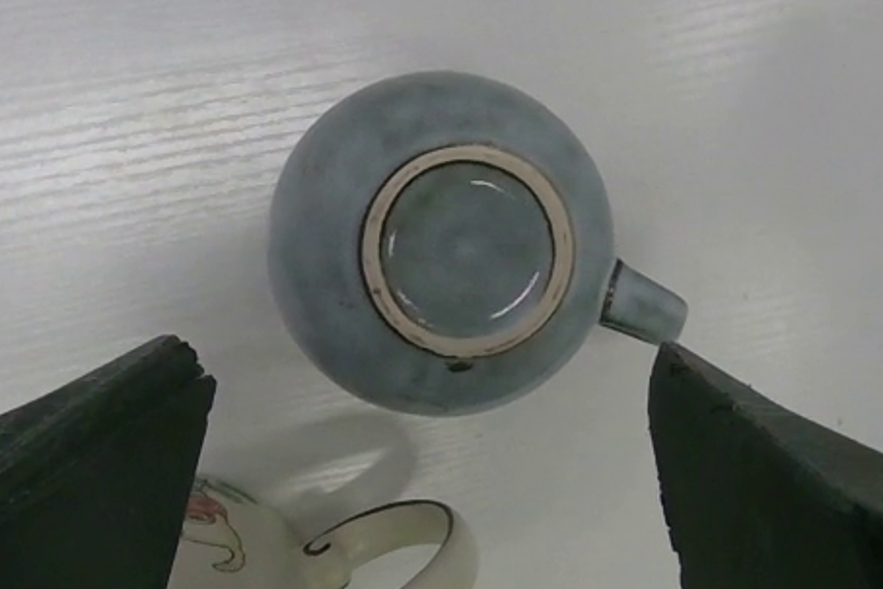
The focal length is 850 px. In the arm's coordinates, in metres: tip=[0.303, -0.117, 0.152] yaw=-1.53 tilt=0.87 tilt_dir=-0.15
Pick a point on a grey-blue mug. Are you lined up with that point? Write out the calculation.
Grey-blue mug: at (452, 278)
Going straight down, the gripper lands at: (383, 321)
Offset right in the picture ≈ 0.017 m
Offset up in the picture ≈ 0.010 m
Picture right, in the arm's axes = (cos(yaw), sin(yaw)) = (cos(-1.53), sin(-1.53)) = (0.041, -0.999)
Picture up, in the arm's axes = (-sin(yaw), cos(yaw)) = (0.999, 0.041)
Move = offset right × picture right + offset up × picture up = 0.017 × (0.041, -0.999) + 0.010 × (0.999, 0.041) = (0.011, -0.017) m
Target = tip + move = (0.303, -0.117) + (0.011, -0.017) = (0.314, -0.134) m
Distance to move = √(0.011² + (-0.017)²) = 0.02025 m
Lined up (within 0.02 m)? 0.02025 ≥ 0.02, so no
